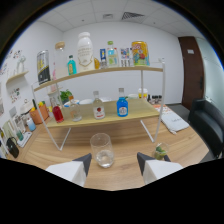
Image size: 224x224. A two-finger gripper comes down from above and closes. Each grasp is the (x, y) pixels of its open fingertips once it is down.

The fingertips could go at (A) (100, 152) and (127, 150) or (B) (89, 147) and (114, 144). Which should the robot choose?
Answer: B

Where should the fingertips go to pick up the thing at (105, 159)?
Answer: [[88, 149], [114, 143]]

